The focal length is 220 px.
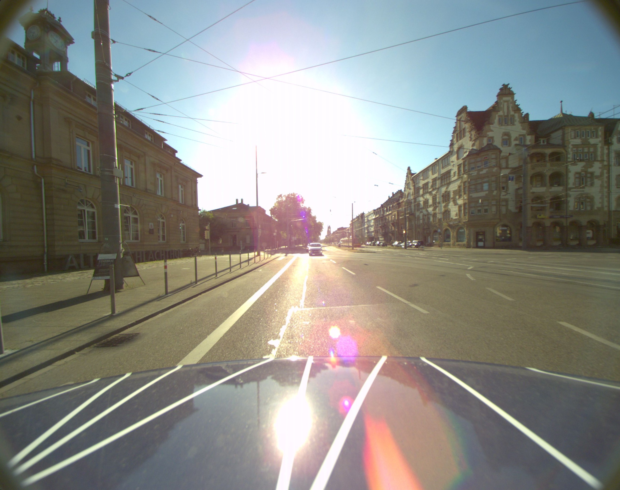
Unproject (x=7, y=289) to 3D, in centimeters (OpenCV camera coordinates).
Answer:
(-1117, 154, 799)

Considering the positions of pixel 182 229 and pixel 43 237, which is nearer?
pixel 43 237

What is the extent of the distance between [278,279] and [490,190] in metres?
38.5

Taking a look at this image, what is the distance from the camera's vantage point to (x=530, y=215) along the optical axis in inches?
1274

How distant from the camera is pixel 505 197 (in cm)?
3431

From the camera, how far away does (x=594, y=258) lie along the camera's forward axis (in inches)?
657

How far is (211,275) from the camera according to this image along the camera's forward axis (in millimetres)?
11560

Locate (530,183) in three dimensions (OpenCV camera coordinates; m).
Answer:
(34.62, -10.01, 34.33)

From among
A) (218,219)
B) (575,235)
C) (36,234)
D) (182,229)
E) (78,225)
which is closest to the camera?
(36,234)

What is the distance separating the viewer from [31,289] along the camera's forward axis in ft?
26.5

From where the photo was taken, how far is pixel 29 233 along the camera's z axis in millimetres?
11278

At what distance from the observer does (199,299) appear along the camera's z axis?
277 inches

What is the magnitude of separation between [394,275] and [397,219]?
2518 inches

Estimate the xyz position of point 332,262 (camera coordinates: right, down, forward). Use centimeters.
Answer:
(170, 124, 1776)

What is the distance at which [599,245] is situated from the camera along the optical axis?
27.9 metres

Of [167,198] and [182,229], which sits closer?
[167,198]

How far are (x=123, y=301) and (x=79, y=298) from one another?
167cm

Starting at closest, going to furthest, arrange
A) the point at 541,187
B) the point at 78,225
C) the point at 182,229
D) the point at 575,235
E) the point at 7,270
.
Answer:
the point at 7,270 < the point at 78,225 < the point at 182,229 < the point at 541,187 < the point at 575,235

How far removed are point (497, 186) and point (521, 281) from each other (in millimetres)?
33899

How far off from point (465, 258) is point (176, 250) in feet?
89.0

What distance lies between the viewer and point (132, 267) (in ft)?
25.3

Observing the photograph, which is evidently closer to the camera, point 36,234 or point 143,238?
point 36,234

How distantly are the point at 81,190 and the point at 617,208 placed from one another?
6526cm
